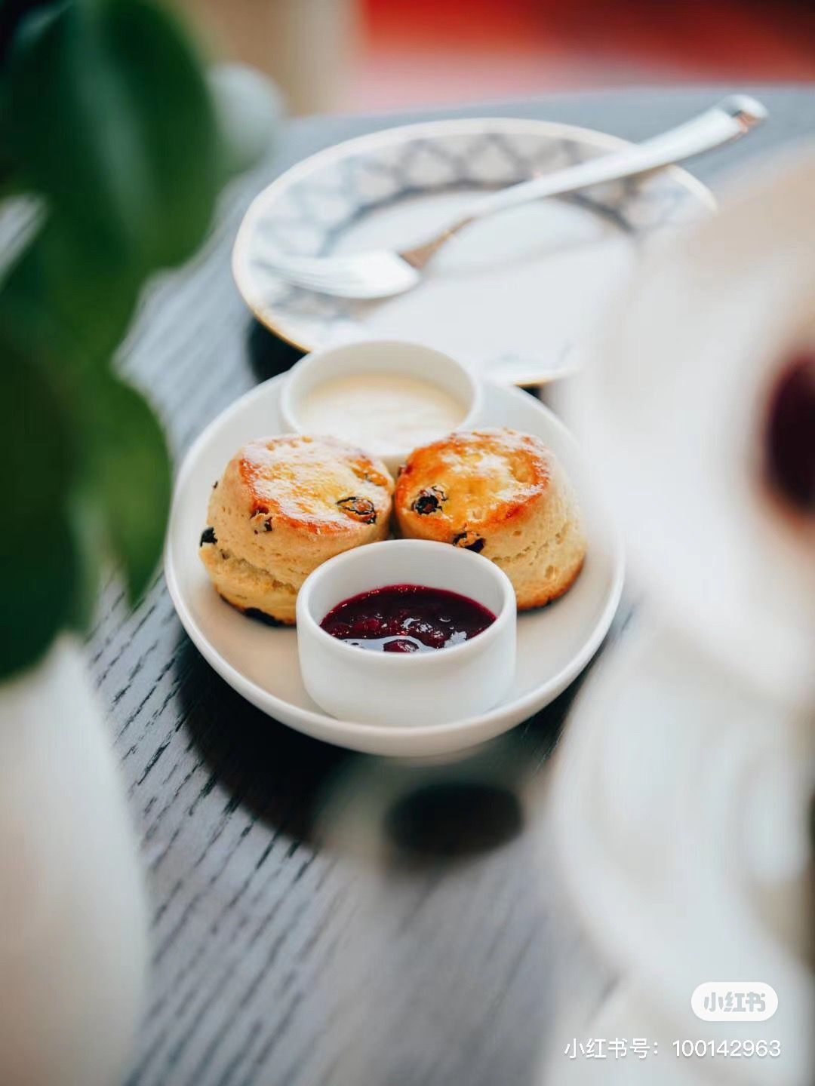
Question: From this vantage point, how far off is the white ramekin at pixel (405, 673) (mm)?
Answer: 488 mm, roughly.

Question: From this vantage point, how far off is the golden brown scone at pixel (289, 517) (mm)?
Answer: 530 mm, roughly.

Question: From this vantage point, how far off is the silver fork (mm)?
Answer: 700 mm, roughly.

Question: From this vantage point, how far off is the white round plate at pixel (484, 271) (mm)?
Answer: 686 mm, roughly.

